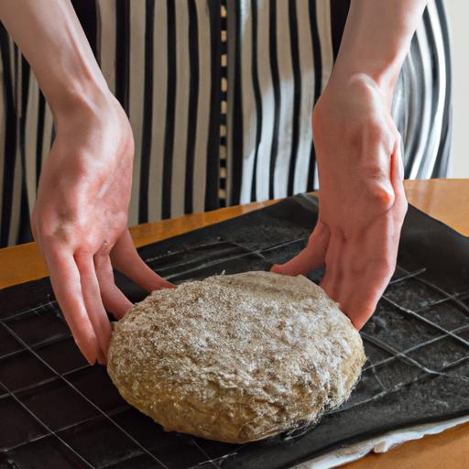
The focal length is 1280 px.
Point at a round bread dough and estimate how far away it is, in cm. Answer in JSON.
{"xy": [235, 356], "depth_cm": 90.0}
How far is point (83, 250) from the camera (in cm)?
95.4
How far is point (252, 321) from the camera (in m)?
0.93
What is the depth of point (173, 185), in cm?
129.1
